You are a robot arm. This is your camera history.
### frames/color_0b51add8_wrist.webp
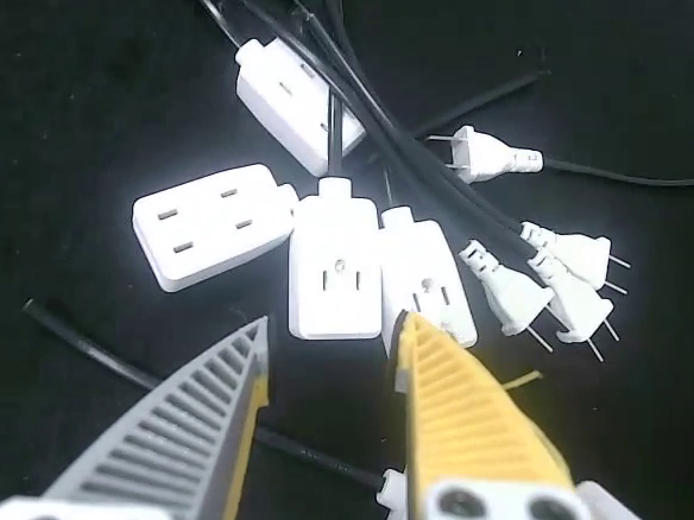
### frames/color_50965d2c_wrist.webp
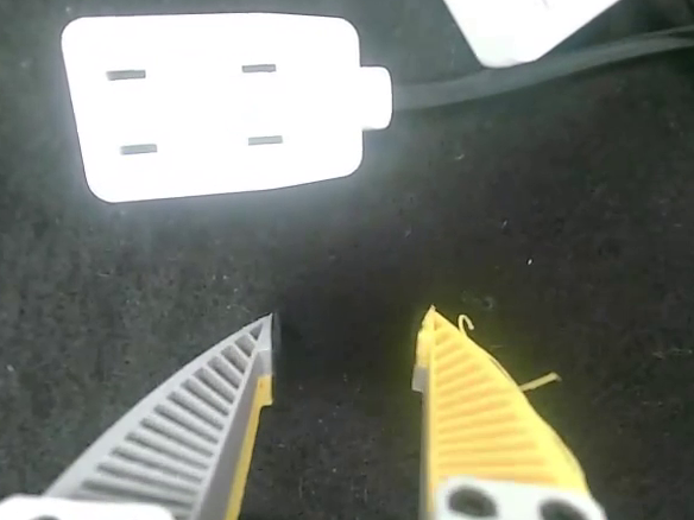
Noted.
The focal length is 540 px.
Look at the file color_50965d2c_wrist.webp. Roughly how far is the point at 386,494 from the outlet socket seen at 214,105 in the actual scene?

Taking depth into account, the point at 386,494 and the outlet socket seen at 214,105 are 10.5 cm apart.

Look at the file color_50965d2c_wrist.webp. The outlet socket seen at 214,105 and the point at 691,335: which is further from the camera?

Between the outlet socket seen at 214,105 and the point at 691,335, the one lying at greater depth is the point at 691,335.

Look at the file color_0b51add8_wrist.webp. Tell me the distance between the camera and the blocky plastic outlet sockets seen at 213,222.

From where the picture was taken, the blocky plastic outlet sockets seen at 213,222 are about 17.5 cm away.

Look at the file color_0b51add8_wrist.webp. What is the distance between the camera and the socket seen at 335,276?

The distance between the lens and the socket seen at 335,276 is 18.2 cm.

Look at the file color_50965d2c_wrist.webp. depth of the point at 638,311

The distance between the camera and the point at 638,311 comes out to 13.2 cm.

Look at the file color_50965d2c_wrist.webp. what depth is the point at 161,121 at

Relative to the camera, the point at 161,121 sits at a depth of 8.9 cm.

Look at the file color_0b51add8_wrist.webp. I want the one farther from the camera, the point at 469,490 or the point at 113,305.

Of the point at 469,490 and the point at 113,305, the one farther from the camera is the point at 113,305.

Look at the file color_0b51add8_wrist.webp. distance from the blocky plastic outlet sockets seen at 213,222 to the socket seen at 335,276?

The Euclidean distance from the blocky plastic outlet sockets seen at 213,222 to the socket seen at 335,276 measures 4.4 cm.

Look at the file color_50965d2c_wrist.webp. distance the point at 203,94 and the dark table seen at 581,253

The estimated distance from the dark table seen at 581,253 to the point at 203,94 is 9.0 cm.

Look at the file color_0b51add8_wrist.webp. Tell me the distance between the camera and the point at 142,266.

Measured from the camera, the point at 142,266 is 18.5 cm away.

